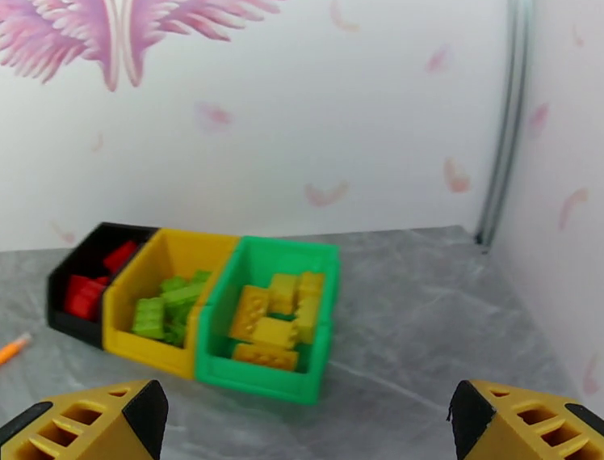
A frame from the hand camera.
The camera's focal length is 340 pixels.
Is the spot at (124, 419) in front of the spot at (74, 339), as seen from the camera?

Yes.

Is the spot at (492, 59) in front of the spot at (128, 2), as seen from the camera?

No.

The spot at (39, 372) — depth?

30.1 cm.

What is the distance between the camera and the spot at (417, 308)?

41.4 cm.

